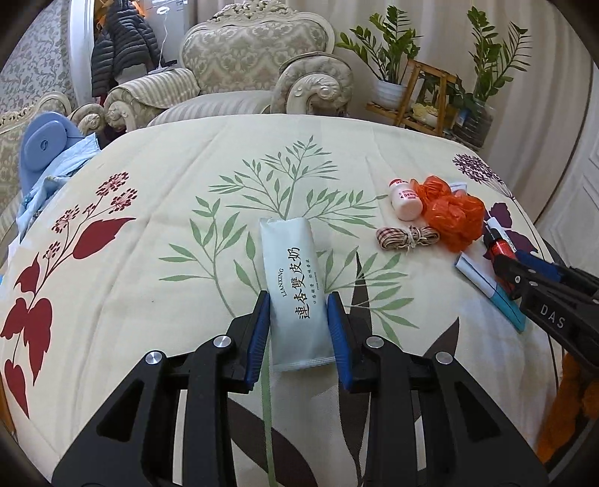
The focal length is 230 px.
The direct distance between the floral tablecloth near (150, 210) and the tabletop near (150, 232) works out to 3.4 cm.
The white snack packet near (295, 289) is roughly 2.8 cm across.
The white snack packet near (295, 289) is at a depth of 11.8 cm.
